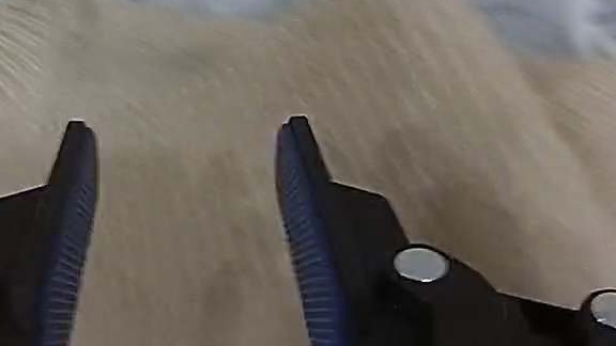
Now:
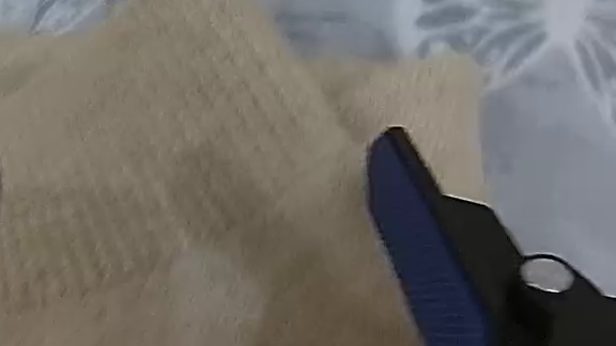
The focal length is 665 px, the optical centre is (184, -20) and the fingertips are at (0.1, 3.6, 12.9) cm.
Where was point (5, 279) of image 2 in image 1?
[182, 266]
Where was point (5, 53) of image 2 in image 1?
[176, 31]
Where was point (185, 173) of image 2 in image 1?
[391, 164]
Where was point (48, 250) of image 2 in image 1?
[235, 240]
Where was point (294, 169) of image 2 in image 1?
[506, 163]
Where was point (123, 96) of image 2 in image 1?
[320, 81]
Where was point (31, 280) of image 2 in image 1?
[214, 270]
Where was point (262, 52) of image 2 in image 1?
[472, 43]
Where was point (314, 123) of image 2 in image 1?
[527, 118]
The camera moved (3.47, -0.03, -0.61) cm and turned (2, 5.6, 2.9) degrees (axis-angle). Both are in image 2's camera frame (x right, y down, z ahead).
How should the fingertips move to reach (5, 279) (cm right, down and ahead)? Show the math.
Match in image 1: (182, 266)
Lens distortion: too large to triangulate
Depth ~ 14.9 cm
Right of the camera ~ -4.4 cm
Down from the camera ~ 7.4 cm
Offset = (right, down, depth) - fingertips = (-4.4, 7.4, 14.9) - (0.1, 3.6, 12.9) = (-4.5, 3.8, 2.0) cm
Between the fingers? no
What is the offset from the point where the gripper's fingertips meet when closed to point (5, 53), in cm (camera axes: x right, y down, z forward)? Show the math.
Match in image 1: (176, 31)
Lens distortion: small
With the camera's turn undone = (176, 31) rotated by (-2, -5.6, -2.9) degrees = (114, 57)
Parallax in x = 114 - 5 = 109 px
Pixels from centre = 114 - 184 = -70 px
Depth = (focal length * move right - pixels from centre * move ahead) / parallax = (665 * 3.47 - (-70) * (-0.61)) / 109 = (2307.55 - 42.7) / 109 = 2264.85 / 109 = 20.8 cm
Right of the camera ~ -5.7 cm
Down from the camera ~ 2.4 cm
Offset = (right, down, depth) - fingertips = (-5.7, 2.4, 20.8) - (0.1, 3.6, 12.9) = (-5.8, -1.2, 7.9) cm
Between the fingers? no
